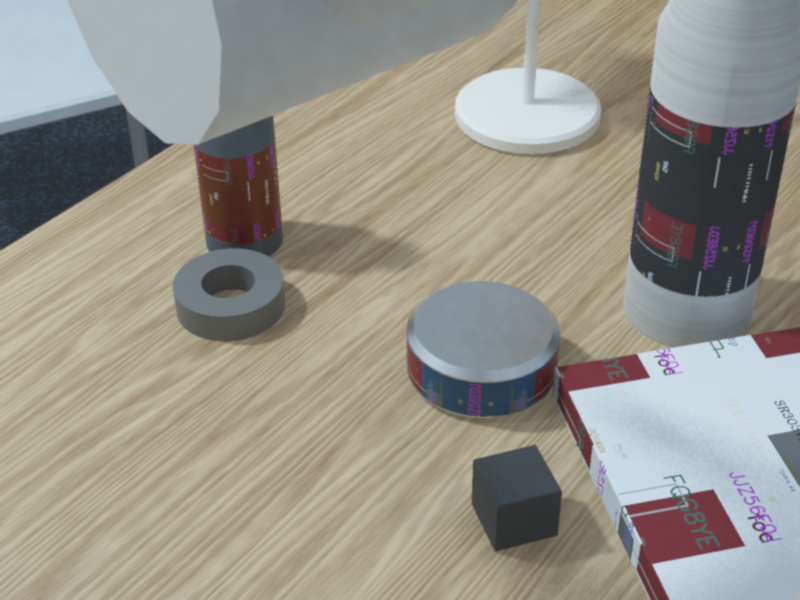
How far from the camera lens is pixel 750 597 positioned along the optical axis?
0.602m

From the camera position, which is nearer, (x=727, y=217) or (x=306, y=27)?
(x=306, y=27)

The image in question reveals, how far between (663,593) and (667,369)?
0.153 meters

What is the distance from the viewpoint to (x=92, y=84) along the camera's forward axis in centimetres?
198.8

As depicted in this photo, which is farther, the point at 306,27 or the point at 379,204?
the point at 379,204

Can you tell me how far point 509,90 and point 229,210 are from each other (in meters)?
0.265

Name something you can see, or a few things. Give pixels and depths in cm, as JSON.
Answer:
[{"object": "can", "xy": [482, 349], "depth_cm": 71.6}]

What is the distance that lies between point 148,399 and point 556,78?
41.8 cm

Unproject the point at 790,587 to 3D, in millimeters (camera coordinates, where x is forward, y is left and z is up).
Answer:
(606, -178, -131)

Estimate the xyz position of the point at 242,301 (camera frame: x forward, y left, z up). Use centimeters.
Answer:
(77.5, 9.2, -0.1)

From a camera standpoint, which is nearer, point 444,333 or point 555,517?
point 555,517

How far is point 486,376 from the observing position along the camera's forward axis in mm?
703

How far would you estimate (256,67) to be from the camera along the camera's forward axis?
0.331 metres

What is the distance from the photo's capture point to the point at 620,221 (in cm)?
86.7

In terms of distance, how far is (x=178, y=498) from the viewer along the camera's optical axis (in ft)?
2.234

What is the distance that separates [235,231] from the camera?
820mm

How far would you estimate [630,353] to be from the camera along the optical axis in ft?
2.512

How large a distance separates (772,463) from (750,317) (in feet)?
0.430
